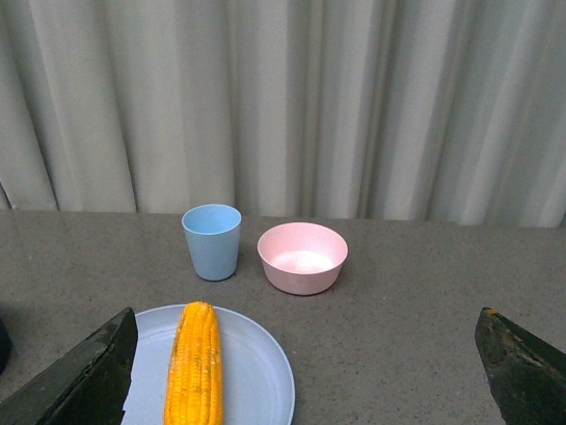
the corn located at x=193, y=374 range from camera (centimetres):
35.8
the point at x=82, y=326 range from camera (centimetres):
47.6
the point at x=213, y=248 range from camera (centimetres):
52.3
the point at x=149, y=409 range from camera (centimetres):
37.7
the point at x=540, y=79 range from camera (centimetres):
62.7
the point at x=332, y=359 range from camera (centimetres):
44.4
